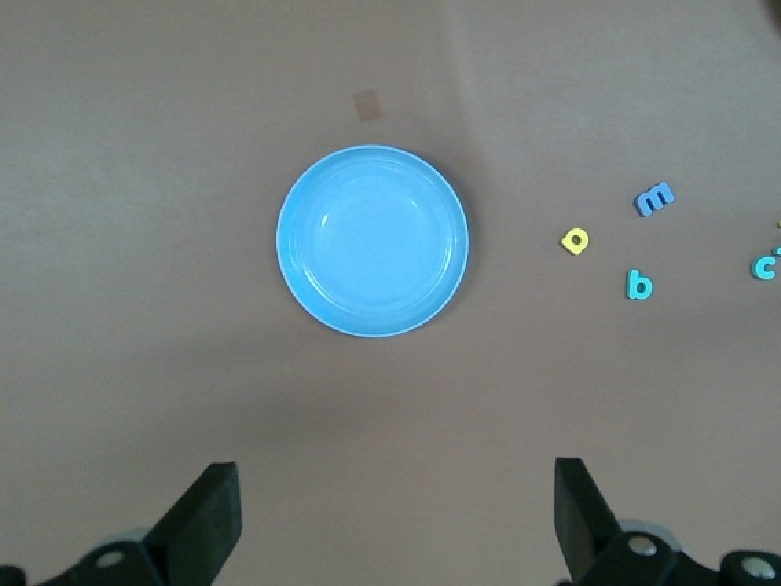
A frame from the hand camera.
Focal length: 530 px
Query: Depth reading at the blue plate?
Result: 568mm
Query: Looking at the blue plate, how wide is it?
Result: 199mm
